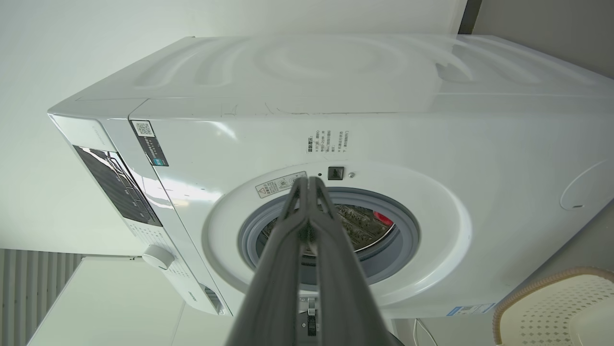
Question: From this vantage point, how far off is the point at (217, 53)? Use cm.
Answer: 48.7 centimetres

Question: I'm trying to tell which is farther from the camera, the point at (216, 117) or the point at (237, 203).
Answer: the point at (237, 203)

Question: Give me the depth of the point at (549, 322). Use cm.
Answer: 42.8 centimetres

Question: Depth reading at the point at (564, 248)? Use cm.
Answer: 44.2 centimetres

